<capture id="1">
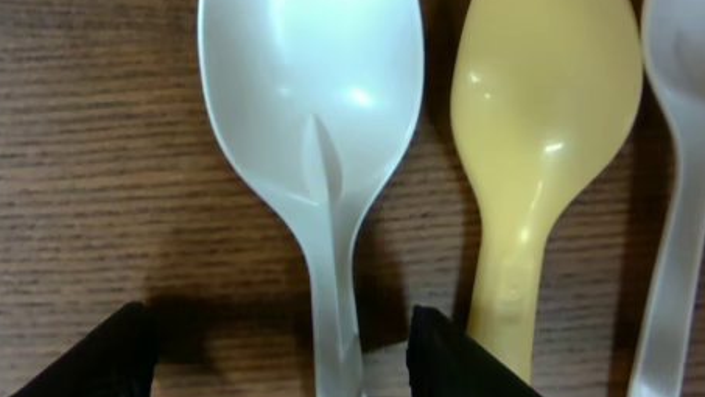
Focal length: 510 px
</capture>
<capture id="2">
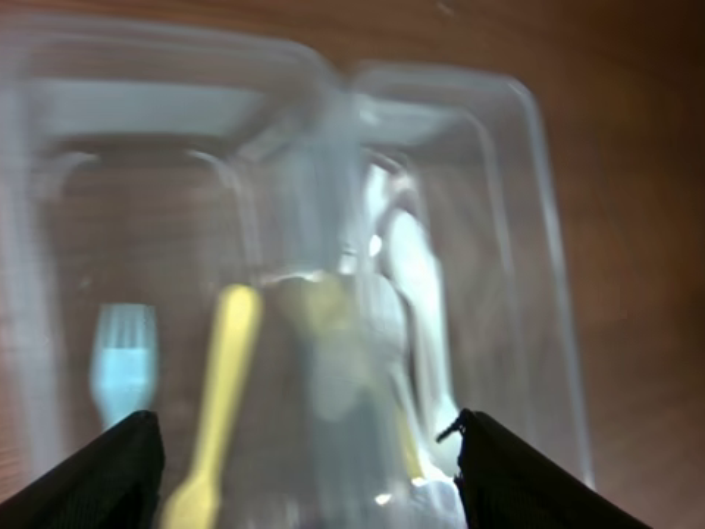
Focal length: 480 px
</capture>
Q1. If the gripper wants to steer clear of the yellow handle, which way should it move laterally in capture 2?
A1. right

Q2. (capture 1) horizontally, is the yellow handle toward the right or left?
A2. right

